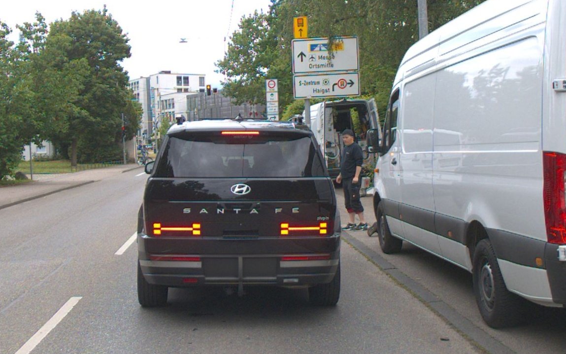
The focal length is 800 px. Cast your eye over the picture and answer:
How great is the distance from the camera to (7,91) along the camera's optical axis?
3333 centimetres

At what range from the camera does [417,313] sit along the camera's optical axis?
7.36 m

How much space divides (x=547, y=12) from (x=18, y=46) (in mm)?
32845

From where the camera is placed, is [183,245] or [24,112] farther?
[24,112]

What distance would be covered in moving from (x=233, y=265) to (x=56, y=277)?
3187 mm

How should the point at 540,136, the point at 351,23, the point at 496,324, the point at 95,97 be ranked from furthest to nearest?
the point at 95,97 > the point at 351,23 > the point at 496,324 > the point at 540,136

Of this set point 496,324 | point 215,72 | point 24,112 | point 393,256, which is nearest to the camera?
point 496,324

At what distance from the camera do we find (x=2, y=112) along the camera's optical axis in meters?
33.1

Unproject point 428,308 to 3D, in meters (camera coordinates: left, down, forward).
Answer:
(-1.35, 1.17, 7.57)

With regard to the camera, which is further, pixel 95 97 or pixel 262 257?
pixel 95 97

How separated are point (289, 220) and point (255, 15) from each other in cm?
5834

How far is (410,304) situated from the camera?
7.77m

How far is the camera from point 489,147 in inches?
257

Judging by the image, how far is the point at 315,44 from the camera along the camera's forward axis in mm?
24042

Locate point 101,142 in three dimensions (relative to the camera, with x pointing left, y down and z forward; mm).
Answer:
(16480, -2935, 71336)

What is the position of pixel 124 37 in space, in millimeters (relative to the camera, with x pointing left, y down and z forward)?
(12189, -10248, 60450)

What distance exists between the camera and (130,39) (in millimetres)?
60575

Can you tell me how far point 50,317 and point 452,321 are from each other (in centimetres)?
348

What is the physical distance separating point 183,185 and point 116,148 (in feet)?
223

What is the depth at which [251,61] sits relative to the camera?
64.6 metres

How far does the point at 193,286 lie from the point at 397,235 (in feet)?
14.6

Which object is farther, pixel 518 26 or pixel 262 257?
pixel 262 257

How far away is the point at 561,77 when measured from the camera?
5.21 meters
